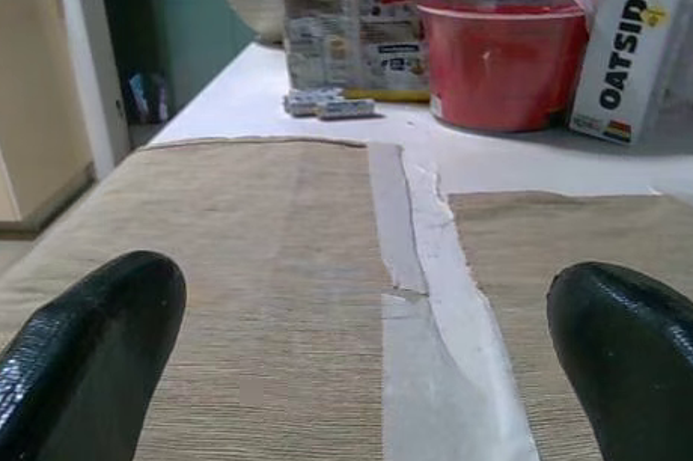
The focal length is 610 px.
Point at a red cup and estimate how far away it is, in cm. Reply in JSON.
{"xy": [503, 54], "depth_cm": 40.7}
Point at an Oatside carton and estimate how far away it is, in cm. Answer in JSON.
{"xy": [641, 15], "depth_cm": 36.8}
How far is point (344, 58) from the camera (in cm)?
52.1
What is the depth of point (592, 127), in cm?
41.7
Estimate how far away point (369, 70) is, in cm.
51.8
